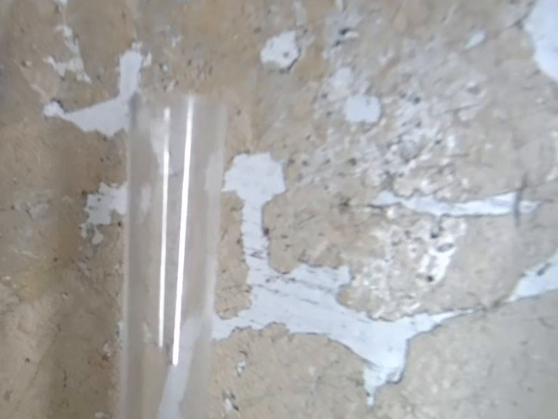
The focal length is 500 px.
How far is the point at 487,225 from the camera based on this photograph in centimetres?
12.6

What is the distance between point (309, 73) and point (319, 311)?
0.050m

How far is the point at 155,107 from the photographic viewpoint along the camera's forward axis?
4.54 inches

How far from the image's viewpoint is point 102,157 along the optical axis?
114 millimetres

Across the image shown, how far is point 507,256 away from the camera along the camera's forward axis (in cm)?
12.7

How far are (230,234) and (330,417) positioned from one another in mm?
47

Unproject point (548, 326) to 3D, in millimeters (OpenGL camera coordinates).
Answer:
(58, -26, -127)

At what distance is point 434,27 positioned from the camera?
0.126 m

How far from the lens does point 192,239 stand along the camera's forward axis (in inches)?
4.51

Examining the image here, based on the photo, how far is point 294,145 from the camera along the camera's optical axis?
0.120 metres

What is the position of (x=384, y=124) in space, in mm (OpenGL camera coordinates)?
(21, 17, -123)

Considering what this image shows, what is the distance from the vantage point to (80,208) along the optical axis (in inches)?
4.43

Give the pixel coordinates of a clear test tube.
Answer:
(169, 276)

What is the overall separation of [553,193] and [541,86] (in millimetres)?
22

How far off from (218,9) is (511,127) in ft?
0.225
